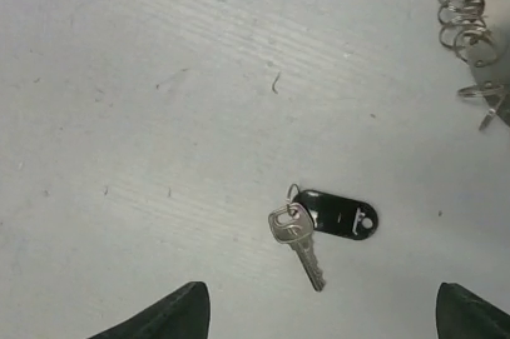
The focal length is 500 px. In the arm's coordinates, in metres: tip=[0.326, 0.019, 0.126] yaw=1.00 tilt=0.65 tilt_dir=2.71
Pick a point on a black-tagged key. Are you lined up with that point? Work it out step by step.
Black-tagged key: pixel (351, 219)
Where the gripper would land if it went straight down: (347, 215)
Error right in the picture ~ 0.002 m
Error up in the picture ~ -0.002 m
Picture right, in the arm's axes = (cos(yaw), sin(yaw)) = (cos(1.00), sin(1.00)) = (0.540, 0.841)
Picture up, in the arm's axes = (-sin(yaw), cos(yaw)) = (-0.841, 0.540)
Move = error right * picture right + error up * picture up = 0.002 * (0.540, 0.841) + (-0.002) * (-0.841, 0.540) = (0.003, 0.001) m
Target = tip + move = (0.326, 0.019) + (0.003, 0.001) = (0.329, 0.020) m
Length of the move = sqrt(0.003**2 + 0.001**2) = 0.003 m
Lined up (within 0.02 m)? 0.003 < 0.02, so yes
